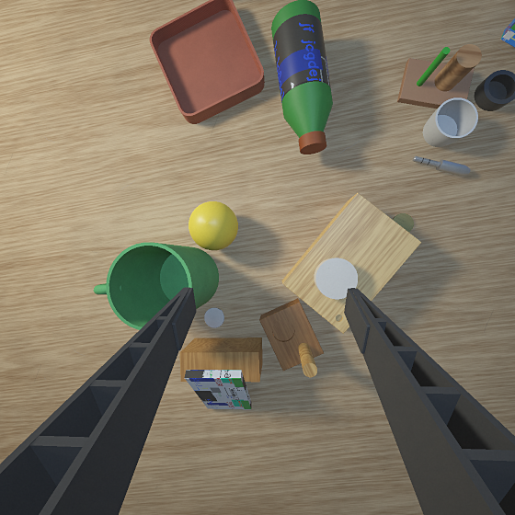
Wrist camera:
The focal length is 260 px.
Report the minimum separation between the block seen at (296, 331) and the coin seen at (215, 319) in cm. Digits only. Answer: 4.6
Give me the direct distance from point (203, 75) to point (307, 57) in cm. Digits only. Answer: 13.7
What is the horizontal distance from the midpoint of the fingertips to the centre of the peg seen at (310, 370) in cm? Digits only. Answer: 9.2
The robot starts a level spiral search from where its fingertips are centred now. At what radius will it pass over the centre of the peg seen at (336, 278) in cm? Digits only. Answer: 6.3
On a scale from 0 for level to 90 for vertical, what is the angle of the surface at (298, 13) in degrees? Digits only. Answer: 1
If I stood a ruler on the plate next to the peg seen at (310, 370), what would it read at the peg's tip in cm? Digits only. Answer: 5.7
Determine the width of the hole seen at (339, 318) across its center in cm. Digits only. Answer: 0.8
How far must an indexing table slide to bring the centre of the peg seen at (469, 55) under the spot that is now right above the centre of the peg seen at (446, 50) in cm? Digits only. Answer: 2.8
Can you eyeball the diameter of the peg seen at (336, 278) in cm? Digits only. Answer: 4.2
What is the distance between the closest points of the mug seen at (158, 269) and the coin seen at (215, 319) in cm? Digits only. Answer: 0.8
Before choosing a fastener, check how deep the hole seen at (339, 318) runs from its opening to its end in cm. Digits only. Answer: 0.3
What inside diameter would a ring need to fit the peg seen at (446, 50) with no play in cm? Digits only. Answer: 0.7
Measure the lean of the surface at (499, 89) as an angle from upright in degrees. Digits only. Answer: 89
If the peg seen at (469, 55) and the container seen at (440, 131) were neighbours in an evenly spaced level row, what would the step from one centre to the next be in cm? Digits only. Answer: 5.5
